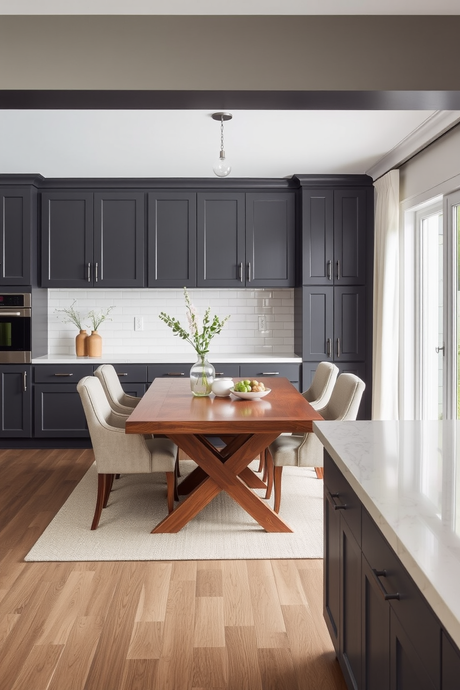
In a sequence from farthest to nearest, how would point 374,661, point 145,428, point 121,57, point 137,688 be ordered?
point 145,428, point 121,57, point 137,688, point 374,661

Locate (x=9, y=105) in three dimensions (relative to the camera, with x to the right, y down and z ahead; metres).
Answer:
(-1.03, -1.12, 2.60)

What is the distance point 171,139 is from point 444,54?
2180mm

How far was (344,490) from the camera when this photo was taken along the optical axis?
1.77 meters

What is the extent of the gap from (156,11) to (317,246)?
3228mm

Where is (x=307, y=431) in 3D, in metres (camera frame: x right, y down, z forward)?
(0.42, 0.47, 3.02)

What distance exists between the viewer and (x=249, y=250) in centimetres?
545

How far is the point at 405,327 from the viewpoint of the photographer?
15.7 feet

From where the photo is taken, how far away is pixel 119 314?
5.90 meters

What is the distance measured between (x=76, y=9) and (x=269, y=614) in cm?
267

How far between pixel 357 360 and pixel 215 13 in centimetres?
363

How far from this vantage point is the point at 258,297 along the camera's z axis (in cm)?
591

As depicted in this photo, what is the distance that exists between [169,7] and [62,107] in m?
0.69

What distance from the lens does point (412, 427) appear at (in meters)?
2.12

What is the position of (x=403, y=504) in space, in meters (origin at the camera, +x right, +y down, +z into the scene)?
(0.40, 0.37, 1.29)

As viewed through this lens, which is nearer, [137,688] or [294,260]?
[137,688]

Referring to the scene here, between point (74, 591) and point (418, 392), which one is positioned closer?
point (74, 591)

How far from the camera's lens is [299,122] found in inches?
146

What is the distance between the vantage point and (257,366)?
5.34m

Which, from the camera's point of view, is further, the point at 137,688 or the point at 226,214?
the point at 226,214

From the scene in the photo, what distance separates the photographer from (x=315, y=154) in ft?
14.9

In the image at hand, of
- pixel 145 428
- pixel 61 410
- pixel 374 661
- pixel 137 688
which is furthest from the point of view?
pixel 61 410

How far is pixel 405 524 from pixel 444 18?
2.21 metres
